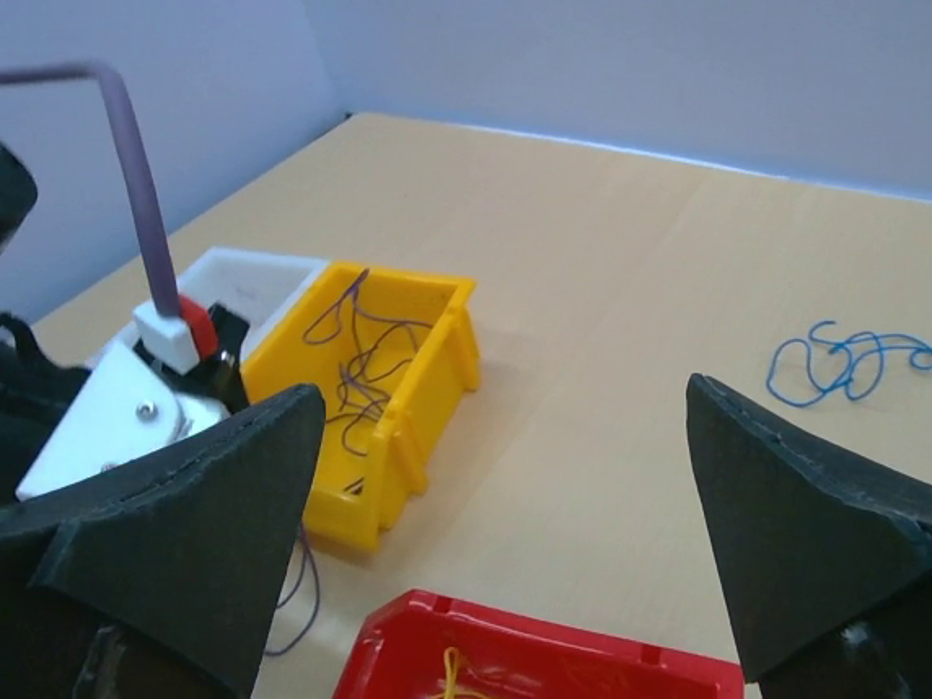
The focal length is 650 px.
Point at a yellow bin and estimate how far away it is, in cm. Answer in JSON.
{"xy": [382, 336], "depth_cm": 49.1}
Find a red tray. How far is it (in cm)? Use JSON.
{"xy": [515, 657], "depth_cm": 27.3}
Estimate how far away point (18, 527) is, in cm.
6.9
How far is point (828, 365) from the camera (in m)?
0.440
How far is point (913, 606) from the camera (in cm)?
6.2
